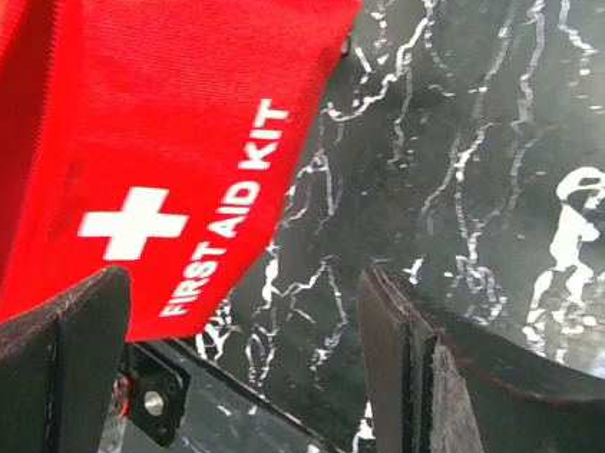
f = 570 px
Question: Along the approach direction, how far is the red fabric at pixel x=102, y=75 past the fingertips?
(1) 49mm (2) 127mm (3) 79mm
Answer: 1

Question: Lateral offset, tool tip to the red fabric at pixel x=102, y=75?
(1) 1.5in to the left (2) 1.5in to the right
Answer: 1

